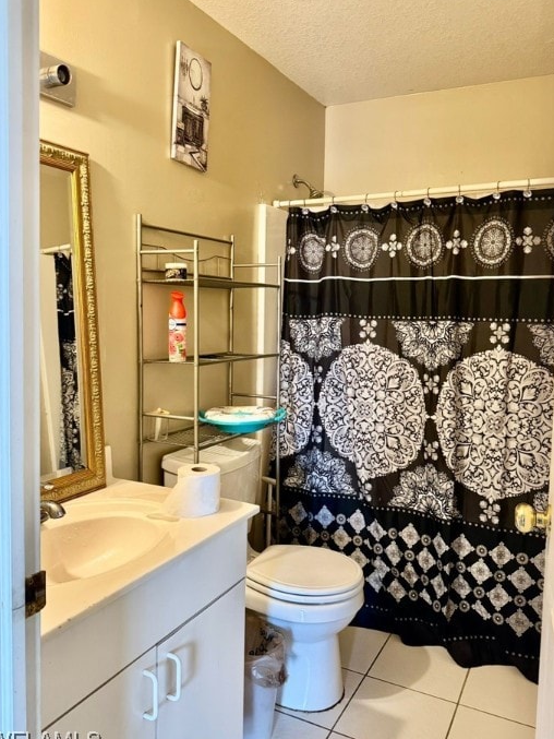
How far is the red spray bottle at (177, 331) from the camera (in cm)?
186.4
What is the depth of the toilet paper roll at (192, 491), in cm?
142.4
